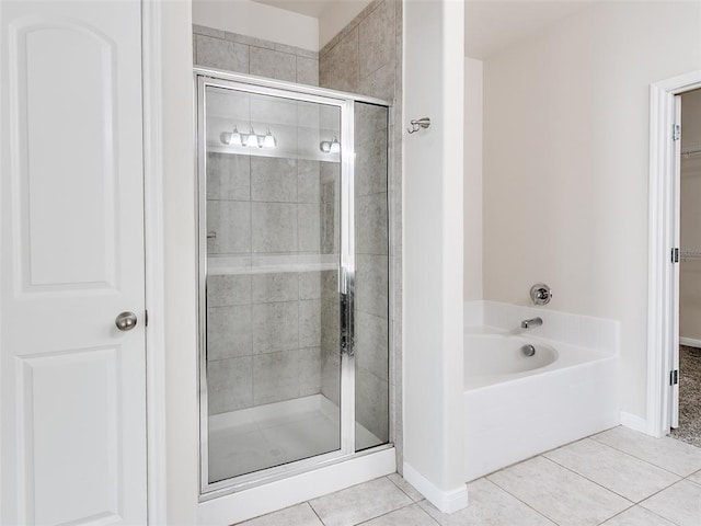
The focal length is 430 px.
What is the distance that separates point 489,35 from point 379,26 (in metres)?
1.19

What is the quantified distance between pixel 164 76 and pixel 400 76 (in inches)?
44.4

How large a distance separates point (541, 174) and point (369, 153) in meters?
1.60

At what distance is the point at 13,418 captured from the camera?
1.38 meters

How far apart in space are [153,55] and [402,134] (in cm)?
114

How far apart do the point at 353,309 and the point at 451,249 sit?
0.59 meters

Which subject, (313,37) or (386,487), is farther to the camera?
(313,37)

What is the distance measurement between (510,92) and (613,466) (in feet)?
8.47

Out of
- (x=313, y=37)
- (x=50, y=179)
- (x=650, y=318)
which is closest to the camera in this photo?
(x=50, y=179)

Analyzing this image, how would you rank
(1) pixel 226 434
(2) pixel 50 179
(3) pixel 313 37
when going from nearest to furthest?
(2) pixel 50 179, (1) pixel 226 434, (3) pixel 313 37

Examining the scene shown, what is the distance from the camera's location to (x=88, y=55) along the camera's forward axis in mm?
1431

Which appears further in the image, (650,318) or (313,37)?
(313,37)

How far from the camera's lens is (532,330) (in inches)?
124

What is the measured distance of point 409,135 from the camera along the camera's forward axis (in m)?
2.09

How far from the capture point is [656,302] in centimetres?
248

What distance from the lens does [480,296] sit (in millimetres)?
3604

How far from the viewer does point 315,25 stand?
3.09 m

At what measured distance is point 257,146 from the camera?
195cm

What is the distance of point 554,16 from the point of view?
2893 mm

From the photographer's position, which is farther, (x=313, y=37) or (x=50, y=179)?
(x=313, y=37)

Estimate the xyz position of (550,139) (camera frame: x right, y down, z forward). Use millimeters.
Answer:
(1407, -867, 3041)

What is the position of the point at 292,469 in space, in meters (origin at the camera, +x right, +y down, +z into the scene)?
(-0.26, 0.94, 1.96)

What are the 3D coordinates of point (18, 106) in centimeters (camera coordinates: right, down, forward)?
(-104, -49, 135)
